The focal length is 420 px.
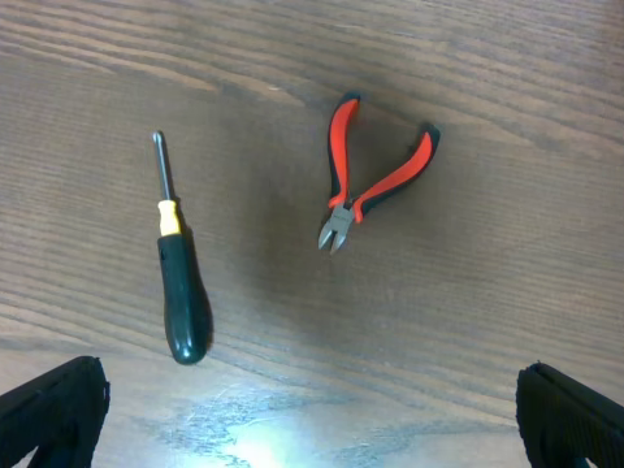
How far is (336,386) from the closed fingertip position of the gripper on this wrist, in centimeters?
16.9

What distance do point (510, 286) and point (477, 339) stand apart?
4.0 centimetres

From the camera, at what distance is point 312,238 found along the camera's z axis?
273mm

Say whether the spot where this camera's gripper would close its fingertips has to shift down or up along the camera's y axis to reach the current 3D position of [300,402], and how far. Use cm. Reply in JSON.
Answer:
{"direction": "down", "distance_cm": 6.7}

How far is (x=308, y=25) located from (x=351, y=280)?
188 mm

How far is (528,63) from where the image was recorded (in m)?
0.302

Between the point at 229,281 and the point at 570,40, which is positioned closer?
the point at 229,281

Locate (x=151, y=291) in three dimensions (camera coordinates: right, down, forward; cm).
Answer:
(-10.1, 3.6, 26.5)

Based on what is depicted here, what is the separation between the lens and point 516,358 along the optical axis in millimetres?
258

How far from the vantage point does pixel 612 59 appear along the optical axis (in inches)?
11.94

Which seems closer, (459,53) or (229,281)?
(229,281)

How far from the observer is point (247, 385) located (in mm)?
253

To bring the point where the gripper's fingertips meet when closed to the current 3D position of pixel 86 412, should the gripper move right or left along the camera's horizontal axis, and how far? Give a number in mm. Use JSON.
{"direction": "left", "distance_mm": 47}

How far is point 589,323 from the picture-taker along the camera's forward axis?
26.3cm

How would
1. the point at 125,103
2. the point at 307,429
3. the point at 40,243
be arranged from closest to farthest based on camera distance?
the point at 307,429 → the point at 40,243 → the point at 125,103

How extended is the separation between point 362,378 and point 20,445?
0.208m

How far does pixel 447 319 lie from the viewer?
26.3cm

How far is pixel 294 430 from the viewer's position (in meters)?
0.248

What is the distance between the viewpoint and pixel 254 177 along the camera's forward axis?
0.923 ft

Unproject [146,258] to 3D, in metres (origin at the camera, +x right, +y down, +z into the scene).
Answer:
(-0.106, 0.015, 0.269)

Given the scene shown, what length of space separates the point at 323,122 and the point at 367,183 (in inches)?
2.08

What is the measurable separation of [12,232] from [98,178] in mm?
64

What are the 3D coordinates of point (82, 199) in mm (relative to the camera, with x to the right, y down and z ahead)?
(-151, -23, 277)

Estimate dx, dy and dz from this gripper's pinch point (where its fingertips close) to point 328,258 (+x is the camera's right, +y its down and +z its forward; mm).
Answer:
(11, -19, 175)

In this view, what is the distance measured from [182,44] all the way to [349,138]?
13.9 centimetres

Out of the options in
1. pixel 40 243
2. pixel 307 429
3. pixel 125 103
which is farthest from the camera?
pixel 125 103

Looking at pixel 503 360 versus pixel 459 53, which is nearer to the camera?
pixel 503 360
